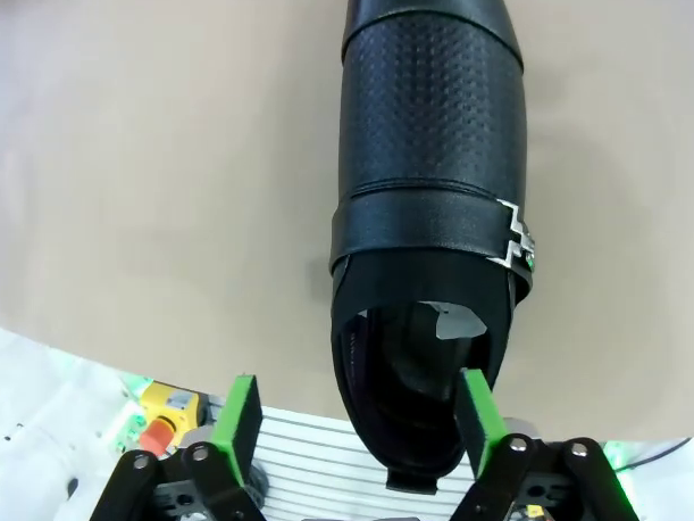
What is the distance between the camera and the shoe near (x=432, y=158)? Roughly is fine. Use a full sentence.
The z-distance from the camera to the shoe near (x=432, y=158) is 6in.
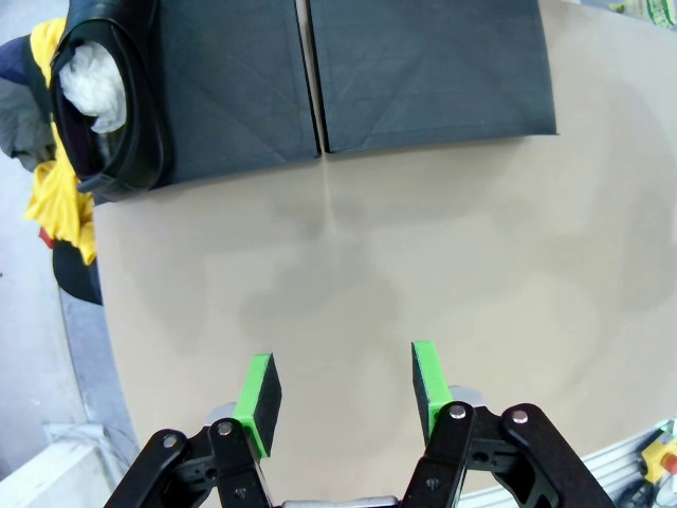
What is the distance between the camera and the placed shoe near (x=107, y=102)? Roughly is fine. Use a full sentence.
The z-distance from the camera to the placed shoe near (x=107, y=102) is 9in.
